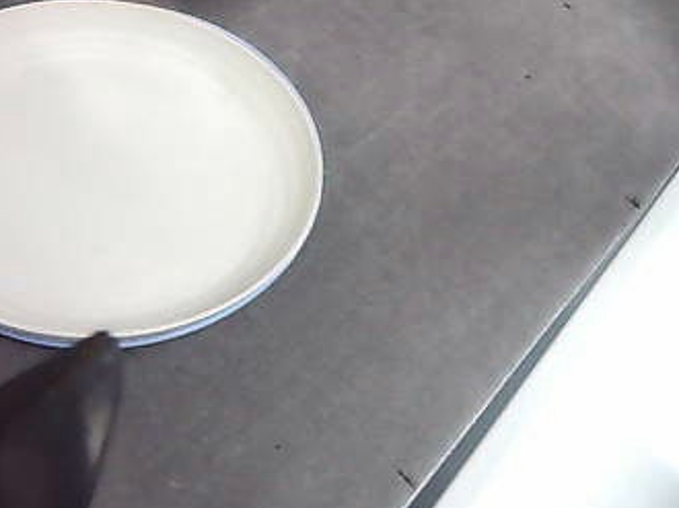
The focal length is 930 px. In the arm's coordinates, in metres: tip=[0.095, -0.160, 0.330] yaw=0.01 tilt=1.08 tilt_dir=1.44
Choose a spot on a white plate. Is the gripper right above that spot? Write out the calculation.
White plate: at (83, 167)
Spot straight below the gripper: below the image
Error right in the image ~ -0.125 m
Error up in the image ~ 0.234 m
Image right, in the arm's axes = (cos(yaw), sin(yaw)) = (cos(0.01), sin(0.01)) = (1.000, 0.010)
Image up, in the arm's axes = (-sin(yaw), cos(yaw)) = (-0.010, 1.000)
Move = error right * image right + error up * image up = -0.125 * (1.000, 0.010) + 0.234 * (-0.010, 1.000) = (-0.127, 0.233) m
New position = tip + move = (0.095, -0.160) + (-0.127, 0.233) = (-0.032, 0.073) m
Length of the move = sqrt((-0.127)**2 + 0.233**2) = 0.265 m
Lined up (within 0.02 m)? 0.265 >= 0.02, so no
